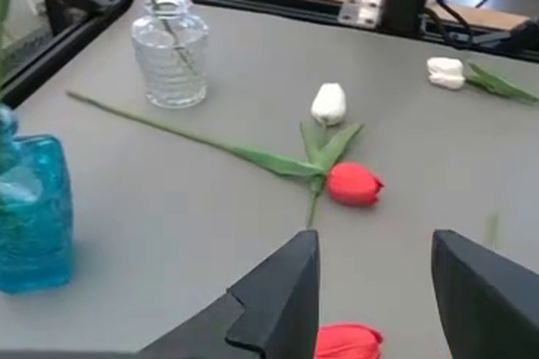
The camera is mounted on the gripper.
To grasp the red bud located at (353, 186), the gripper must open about 45 mm.
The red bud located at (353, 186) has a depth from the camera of 398 mm.
